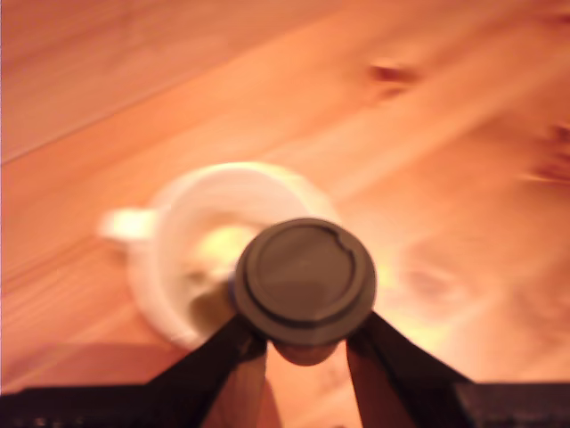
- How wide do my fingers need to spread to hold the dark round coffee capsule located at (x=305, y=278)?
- 1.2 in.
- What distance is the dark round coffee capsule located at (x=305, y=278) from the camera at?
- 3.4 in.
